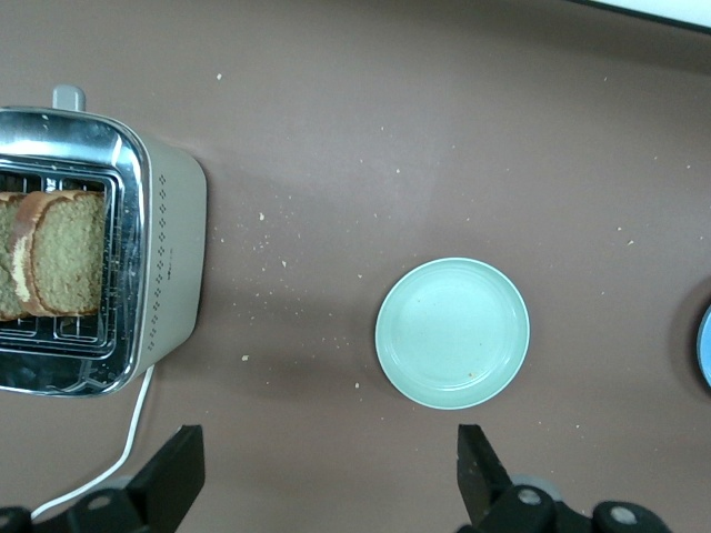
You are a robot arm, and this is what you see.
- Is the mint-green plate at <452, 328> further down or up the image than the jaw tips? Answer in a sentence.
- The mint-green plate at <452, 328> is further up in the image.
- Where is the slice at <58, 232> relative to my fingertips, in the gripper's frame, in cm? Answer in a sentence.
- Using the gripper's own axes, the move from the fingertips to the slice at <58, 232> is 22.9 centimeters left, 7.7 centimeters up and 18.1 centimeters forward.
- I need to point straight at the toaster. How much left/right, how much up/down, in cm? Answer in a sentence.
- Pointing the fingers straight at the toaster calls for a shift of 23.7 centimeters left and 14.8 centimeters up.
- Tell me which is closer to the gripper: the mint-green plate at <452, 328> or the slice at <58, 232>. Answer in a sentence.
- Comparing the mint-green plate with the slice at <58, 232>, the fingertips are nearer to the slice.
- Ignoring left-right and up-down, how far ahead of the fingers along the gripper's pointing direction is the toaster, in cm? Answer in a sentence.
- Measured along the approach axis, the fingertips are short of the toaster by 20.1 centimeters.
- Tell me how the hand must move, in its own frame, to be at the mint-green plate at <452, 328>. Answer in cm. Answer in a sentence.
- In the end effector's own frame, reaching the mint-green plate at <452, 328> takes a move of 13.2 centimeters right, 4.7 centimeters down and 39.7 centimeters forward.
